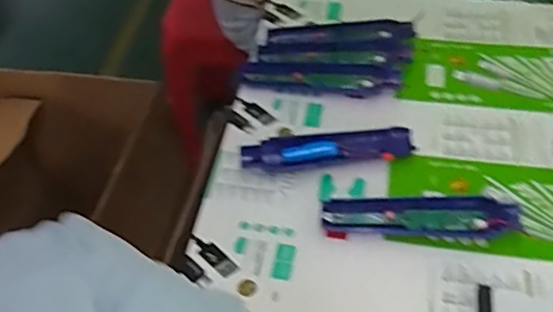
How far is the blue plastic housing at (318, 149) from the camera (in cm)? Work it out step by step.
Edge pixels: (240, 158), (411, 139)
Physical span ≈ 16.5 cm
Apparent span = √((411 - 240)² + (158 - 139)²) = 172 px
Focal length ≈ 580 px
Depth = focal length × physical span / apparent span = 580 × 16.5 / 172 = 55.6 cm
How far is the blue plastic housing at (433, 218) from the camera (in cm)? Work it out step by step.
Edge pixels: (321, 218), (519, 218)
Physical span ≈ 17.3 cm
Apparent span = 519 - 321 = 198 px
Depth = focal length × physical span / apparent span = 580 × 17.3 / 198 = 50.7 cm
